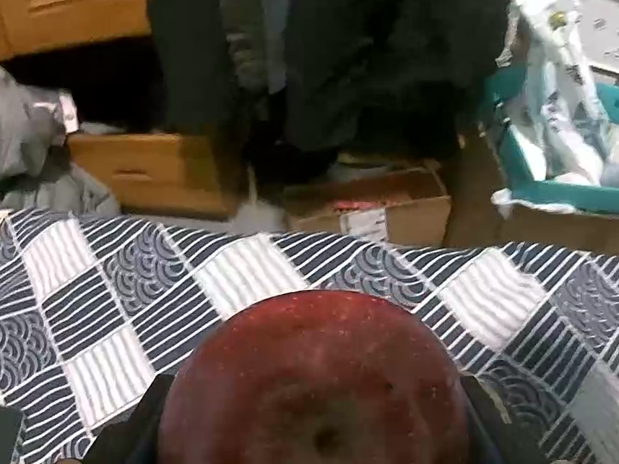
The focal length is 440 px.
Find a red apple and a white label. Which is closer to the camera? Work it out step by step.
Red apple: pixel (313, 430), depth ~ 7.5 cm
White label: pixel (370, 224), depth ~ 73.0 cm
Compare the depths: 7.5 < 73.0
Closer to the camera: red apple
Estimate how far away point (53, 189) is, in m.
0.730
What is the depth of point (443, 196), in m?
0.726
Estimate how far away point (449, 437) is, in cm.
8.1
